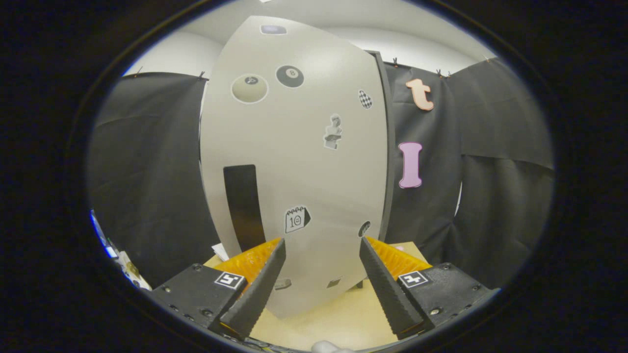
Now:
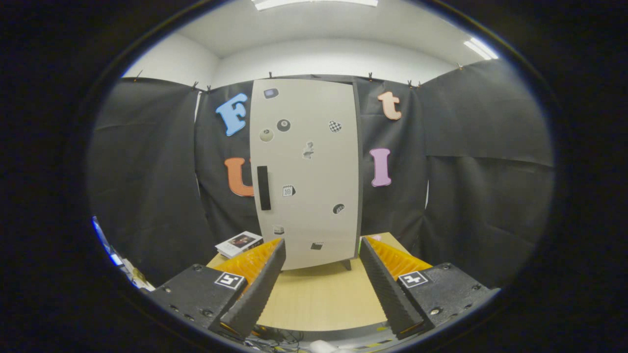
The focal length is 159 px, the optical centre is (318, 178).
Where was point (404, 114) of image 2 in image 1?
[436, 105]
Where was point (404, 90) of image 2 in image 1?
[434, 79]
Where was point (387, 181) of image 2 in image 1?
[417, 182]
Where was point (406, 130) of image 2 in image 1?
[439, 123]
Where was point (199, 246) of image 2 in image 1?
[201, 245]
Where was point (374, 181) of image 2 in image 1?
[402, 182]
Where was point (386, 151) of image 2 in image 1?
[418, 146]
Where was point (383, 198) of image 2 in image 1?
[411, 202]
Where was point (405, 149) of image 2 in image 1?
[437, 145]
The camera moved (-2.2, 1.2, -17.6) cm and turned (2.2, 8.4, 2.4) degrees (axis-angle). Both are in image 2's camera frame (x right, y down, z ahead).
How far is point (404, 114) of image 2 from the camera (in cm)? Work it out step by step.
Match in image 1: (436, 105)
Lens distortion: too large to triangulate
Estimated depth: about 103.5 cm
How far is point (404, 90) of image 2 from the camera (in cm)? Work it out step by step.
Match in image 1: (434, 79)
Lens distortion: too large to triangulate
Estimated depth: about 100.7 cm
